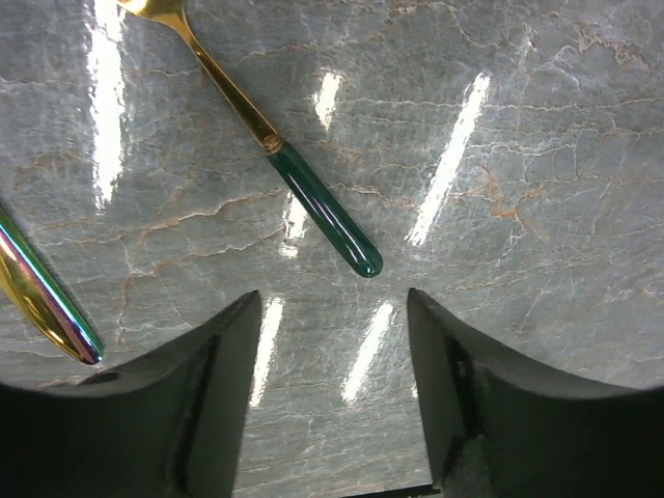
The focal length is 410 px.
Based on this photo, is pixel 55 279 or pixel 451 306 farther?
pixel 451 306

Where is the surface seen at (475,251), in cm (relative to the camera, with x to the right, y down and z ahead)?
(7.7, 0.1, 22.7)

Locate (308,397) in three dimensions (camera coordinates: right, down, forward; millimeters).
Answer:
(-19, 96, 264)

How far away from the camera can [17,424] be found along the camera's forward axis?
0.133ft

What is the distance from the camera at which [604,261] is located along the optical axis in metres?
0.265

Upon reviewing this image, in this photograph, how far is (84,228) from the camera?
16.1cm

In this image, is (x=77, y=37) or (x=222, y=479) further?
(x=77, y=37)

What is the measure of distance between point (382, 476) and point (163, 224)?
12.10 inches

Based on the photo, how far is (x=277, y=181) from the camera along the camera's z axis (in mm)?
171

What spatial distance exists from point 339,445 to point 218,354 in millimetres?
251

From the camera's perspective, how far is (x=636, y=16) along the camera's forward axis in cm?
17.1

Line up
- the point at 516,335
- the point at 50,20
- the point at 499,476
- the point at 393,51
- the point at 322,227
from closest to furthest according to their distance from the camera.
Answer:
the point at 499,476, the point at 50,20, the point at 393,51, the point at 322,227, the point at 516,335

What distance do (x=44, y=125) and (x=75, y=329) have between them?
93mm

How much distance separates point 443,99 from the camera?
16.9cm

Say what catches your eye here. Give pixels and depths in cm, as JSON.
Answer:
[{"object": "thin purple-and-orange utensil", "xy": [40, 297], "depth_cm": 16.8}, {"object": "fork", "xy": [312, 196], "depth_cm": 17.3}]

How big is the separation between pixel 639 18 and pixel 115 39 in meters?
0.207

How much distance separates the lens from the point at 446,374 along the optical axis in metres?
0.097

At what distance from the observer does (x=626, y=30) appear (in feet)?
0.569
